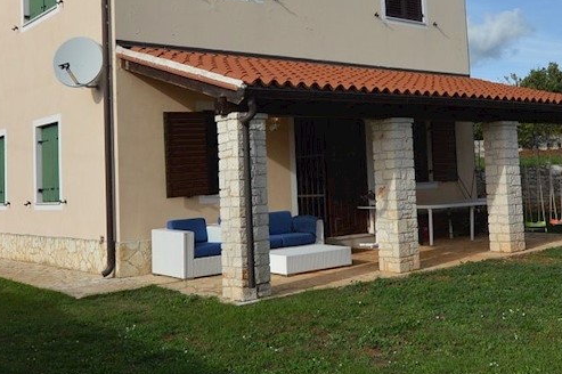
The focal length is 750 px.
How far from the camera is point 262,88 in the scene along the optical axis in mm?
8357

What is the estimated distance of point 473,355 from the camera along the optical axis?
582cm

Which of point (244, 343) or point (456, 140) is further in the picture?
point (456, 140)

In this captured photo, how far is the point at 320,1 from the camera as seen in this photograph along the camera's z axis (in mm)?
12677

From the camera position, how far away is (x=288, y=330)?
7.04m

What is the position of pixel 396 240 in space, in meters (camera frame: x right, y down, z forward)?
(1.53, 0.68, 9.86)

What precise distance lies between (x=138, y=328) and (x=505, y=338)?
11.1 feet

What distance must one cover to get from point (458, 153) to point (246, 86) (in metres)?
7.97

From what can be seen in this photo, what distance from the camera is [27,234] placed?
13526 millimetres

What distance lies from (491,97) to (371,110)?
6.63 ft

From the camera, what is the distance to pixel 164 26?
433 inches

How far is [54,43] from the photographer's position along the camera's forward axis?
40.5 feet

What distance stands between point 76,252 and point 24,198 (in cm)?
253

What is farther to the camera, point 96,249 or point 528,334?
point 96,249

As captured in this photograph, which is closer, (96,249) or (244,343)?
(244,343)

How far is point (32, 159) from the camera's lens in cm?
1307

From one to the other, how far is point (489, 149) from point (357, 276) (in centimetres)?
329

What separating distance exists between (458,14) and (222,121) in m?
8.22

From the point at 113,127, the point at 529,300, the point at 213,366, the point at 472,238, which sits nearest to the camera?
the point at 213,366

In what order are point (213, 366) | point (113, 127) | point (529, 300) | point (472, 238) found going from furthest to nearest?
1. point (472, 238)
2. point (113, 127)
3. point (529, 300)
4. point (213, 366)

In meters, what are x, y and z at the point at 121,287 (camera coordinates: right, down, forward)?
(-1.98, 1.24, 9.79)

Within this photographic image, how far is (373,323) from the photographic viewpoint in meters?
7.12

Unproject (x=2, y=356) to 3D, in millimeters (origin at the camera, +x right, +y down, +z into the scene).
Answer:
(-2323, 1405, 6701)
